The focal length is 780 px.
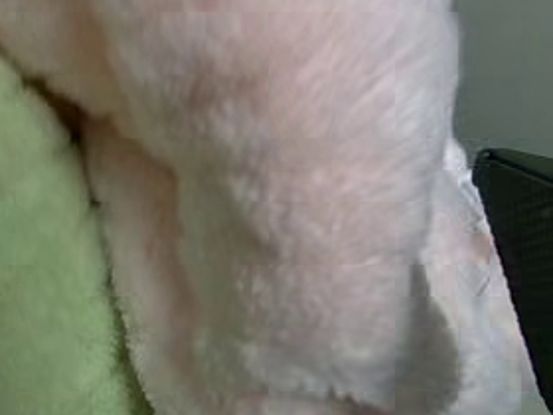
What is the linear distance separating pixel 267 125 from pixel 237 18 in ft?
0.044

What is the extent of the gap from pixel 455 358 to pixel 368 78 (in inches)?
1.72

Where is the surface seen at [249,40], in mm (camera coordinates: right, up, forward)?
(-3, 20, 91)

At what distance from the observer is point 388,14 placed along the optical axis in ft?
0.340

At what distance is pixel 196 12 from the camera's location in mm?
92

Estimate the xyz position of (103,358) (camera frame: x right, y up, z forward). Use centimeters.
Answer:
(-2.9, -2.5, 13.3)

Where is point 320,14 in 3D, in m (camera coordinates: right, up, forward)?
(0.005, 0.023, 0.094)

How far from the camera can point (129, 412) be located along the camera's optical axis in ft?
0.439

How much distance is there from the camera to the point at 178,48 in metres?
0.094

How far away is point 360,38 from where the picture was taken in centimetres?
9.8

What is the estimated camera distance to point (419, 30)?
0.344 feet

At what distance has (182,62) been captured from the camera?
0.094m

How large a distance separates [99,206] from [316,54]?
5.7cm

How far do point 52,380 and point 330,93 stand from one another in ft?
0.215

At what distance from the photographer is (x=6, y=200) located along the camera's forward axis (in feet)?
0.395

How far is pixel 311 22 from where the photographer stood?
0.094 metres

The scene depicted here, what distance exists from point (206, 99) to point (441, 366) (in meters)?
0.051
